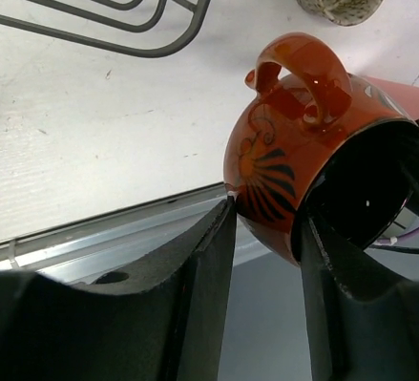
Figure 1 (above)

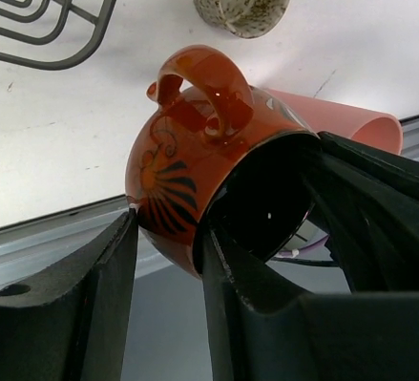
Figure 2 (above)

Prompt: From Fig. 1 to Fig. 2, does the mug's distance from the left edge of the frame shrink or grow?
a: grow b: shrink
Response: b

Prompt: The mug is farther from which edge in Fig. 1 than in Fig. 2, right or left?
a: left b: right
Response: a

